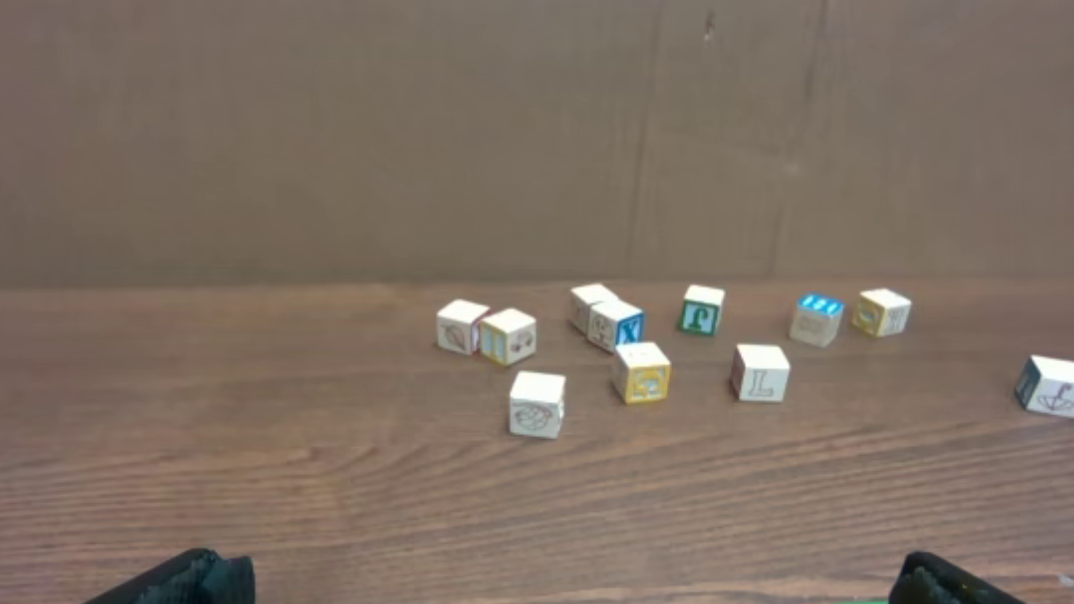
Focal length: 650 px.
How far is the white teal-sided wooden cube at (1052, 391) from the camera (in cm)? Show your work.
Physical size: about 3.9 cm
Endpoints: (1049, 414), (1058, 359)
Size in the image = sqrt((1058 - 1049)^2 + (414 - 359)^2) = 56 px
Distance = focal length * physical size / size in the image = 650 * 3.9 / 56 = 45.3 cm
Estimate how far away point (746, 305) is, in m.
0.590
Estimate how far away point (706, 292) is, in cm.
53.1
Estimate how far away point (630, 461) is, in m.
0.390
